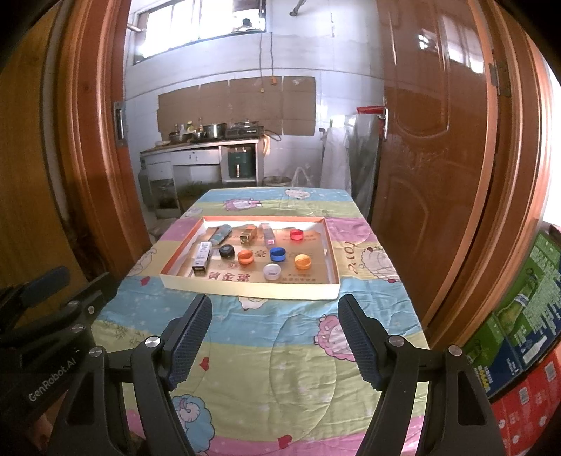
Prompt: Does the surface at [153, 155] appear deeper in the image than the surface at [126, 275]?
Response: yes

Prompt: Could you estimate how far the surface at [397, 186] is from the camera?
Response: approximately 0.89 m

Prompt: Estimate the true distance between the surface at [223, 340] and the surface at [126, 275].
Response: approximately 0.27 m

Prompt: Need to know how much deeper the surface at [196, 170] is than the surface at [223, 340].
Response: approximately 1.79 m

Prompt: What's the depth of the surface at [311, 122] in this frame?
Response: approximately 1.98 m

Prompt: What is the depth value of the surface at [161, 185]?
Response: approximately 1.98 m

